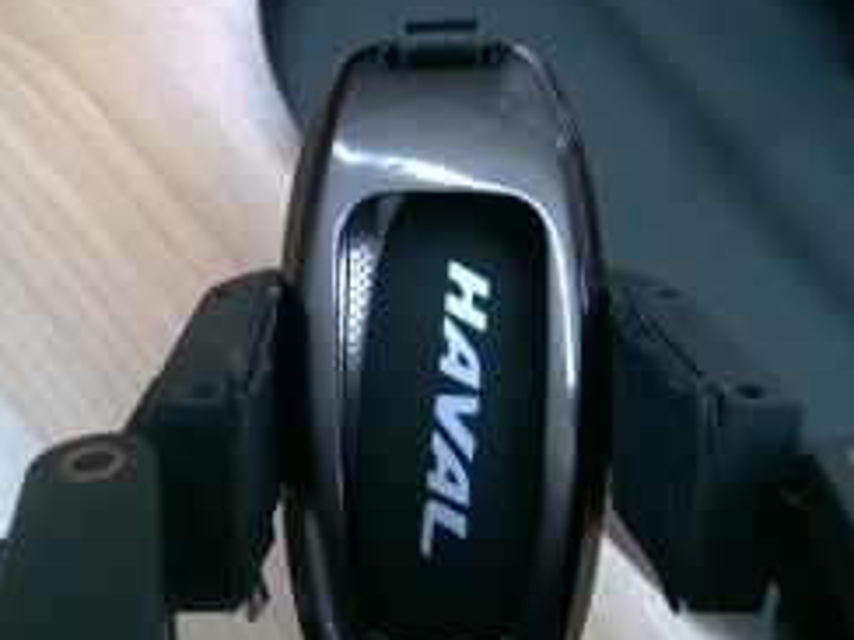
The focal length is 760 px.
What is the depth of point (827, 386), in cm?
20.4
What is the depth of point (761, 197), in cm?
21.4
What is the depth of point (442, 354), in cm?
8.4
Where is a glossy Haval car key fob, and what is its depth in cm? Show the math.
Location: (442, 452)
Endpoints: (295, 361), (600, 361)
Apparent size = 600 - 295 = 305 px
True size ~ 3.4 cm
Depth = focal length * true size / apparent size = 760 * 3.4 / 305 = 8.5 cm
